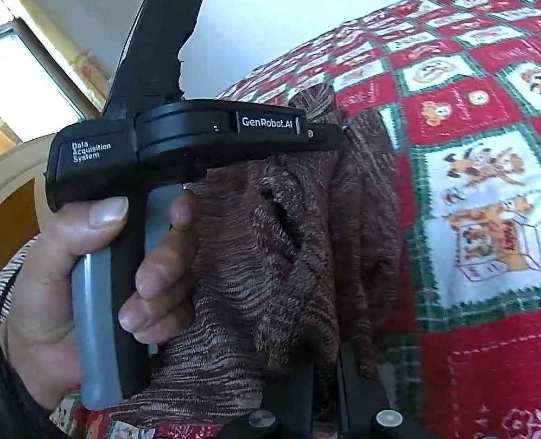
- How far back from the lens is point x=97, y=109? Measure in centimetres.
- 171.7 centimetres
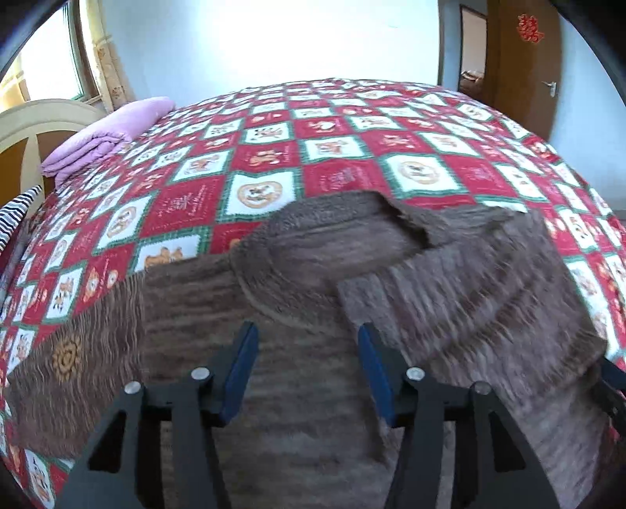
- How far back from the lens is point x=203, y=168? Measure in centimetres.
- 29.8 centimetres
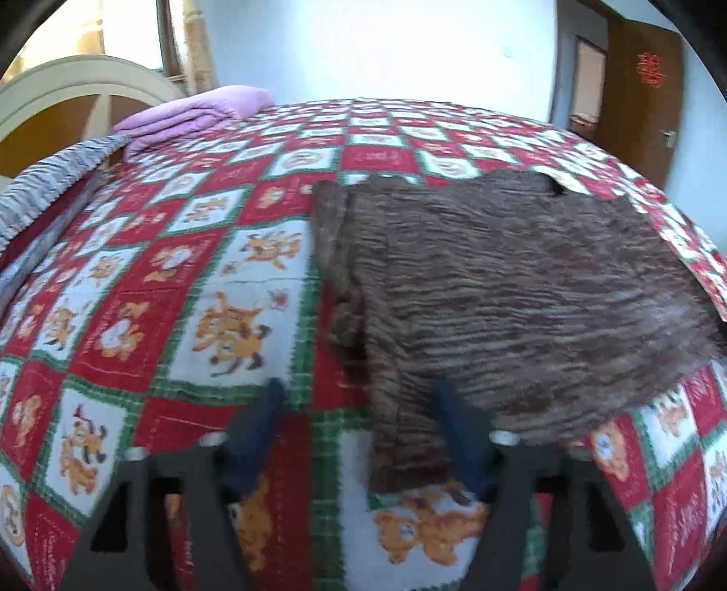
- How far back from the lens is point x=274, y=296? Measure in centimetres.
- 16.4 centimetres
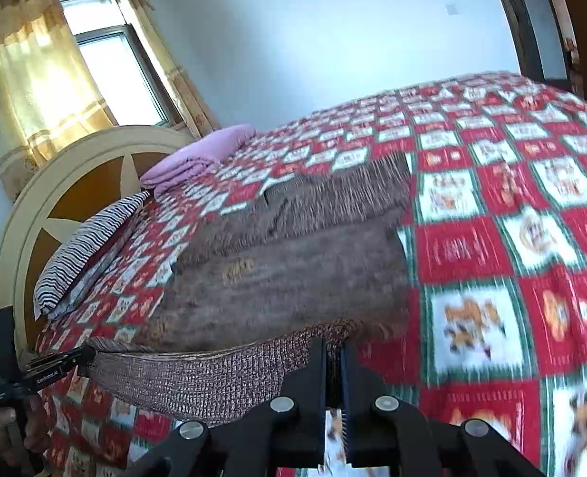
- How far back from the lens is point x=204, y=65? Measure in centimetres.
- 209.2 centimetres
